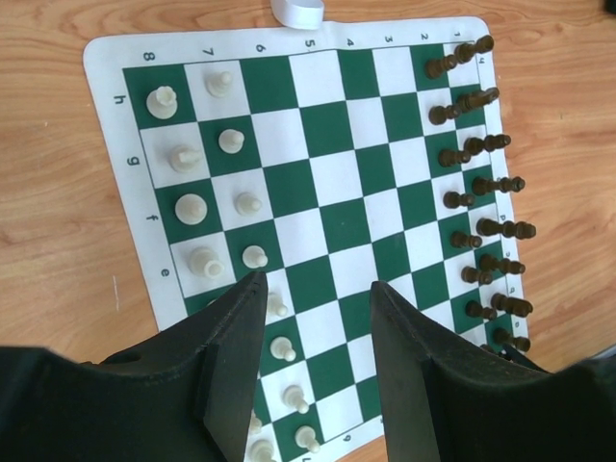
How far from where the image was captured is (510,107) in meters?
0.395

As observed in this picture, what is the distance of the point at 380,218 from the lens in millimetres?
338

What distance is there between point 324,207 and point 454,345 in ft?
0.775

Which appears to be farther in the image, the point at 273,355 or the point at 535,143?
the point at 535,143

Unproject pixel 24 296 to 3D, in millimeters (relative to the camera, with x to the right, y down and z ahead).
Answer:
(-164, 38, 242)

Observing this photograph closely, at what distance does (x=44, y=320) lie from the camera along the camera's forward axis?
0.810 feet

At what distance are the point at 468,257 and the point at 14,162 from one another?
0.352m

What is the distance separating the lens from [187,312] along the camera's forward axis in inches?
11.02

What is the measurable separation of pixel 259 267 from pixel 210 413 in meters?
0.224

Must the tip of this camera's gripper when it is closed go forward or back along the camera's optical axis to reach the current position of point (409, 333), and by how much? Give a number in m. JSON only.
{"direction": "back", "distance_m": 0.058}

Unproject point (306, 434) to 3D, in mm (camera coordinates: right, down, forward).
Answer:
(-1, 157, 318)

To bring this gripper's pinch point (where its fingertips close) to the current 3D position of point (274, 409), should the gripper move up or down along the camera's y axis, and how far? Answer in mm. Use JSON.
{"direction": "down", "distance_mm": 114}

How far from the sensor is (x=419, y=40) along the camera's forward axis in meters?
0.344

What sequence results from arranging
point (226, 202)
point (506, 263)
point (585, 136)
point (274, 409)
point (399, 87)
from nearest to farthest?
1. point (226, 202)
2. point (274, 409)
3. point (399, 87)
4. point (506, 263)
5. point (585, 136)

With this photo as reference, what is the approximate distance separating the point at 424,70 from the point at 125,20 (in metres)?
0.230

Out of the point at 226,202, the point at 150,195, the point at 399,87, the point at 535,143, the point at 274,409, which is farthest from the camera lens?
the point at 535,143

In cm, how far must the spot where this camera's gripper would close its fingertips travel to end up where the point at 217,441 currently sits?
7.4

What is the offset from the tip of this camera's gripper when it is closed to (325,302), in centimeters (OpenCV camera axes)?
(1.1, 3.6, 17.3)

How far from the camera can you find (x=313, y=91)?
30.7 centimetres

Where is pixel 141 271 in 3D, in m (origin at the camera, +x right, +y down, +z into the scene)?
(-0.106, 0.026, 0.267)

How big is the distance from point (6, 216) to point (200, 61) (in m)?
0.148

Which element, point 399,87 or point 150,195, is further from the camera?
point 399,87

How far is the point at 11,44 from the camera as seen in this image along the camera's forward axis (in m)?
0.233

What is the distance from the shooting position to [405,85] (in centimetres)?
34.1

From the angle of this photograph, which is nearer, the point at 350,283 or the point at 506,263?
the point at 350,283

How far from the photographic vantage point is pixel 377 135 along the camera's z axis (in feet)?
1.091

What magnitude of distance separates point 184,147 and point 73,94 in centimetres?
6.8
